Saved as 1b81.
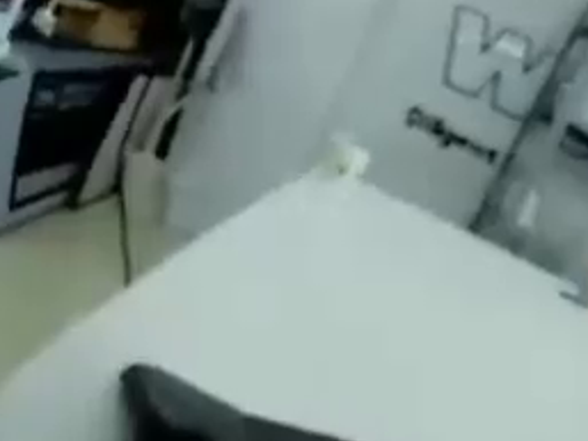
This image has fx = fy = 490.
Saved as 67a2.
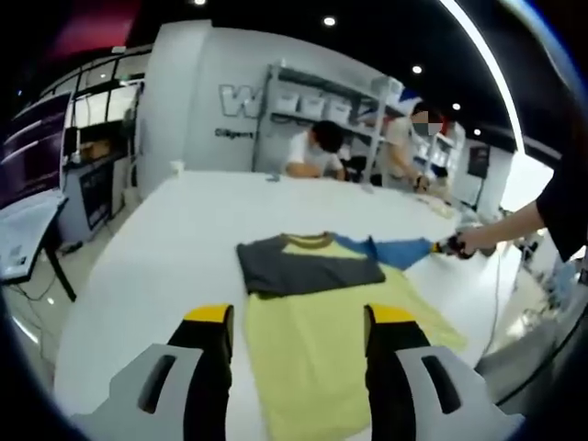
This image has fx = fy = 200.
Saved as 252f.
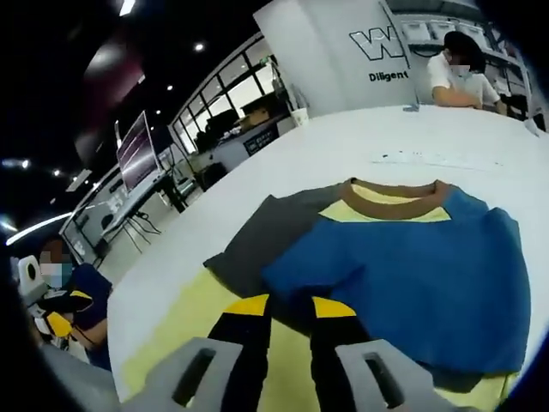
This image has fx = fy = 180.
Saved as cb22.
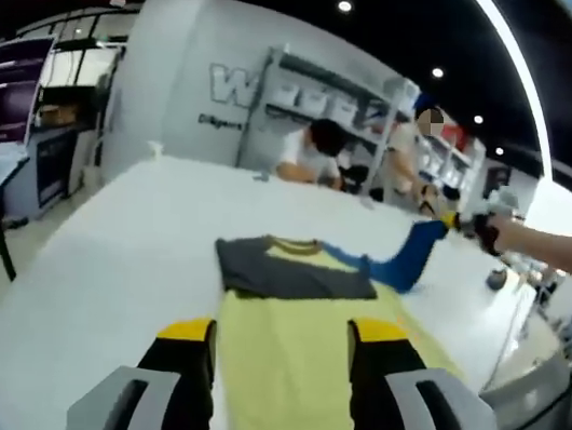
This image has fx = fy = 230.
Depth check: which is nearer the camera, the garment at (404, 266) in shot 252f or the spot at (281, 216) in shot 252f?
Looks like the garment at (404, 266) in shot 252f.
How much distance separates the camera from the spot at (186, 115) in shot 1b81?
8.1 feet, roughly.
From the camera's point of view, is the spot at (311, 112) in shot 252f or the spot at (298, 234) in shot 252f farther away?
The spot at (311, 112) in shot 252f, by depth.
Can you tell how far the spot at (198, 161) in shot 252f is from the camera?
Depth: 8.2 feet.
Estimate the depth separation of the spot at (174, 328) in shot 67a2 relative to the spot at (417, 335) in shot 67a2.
Just about 0.5 feet.
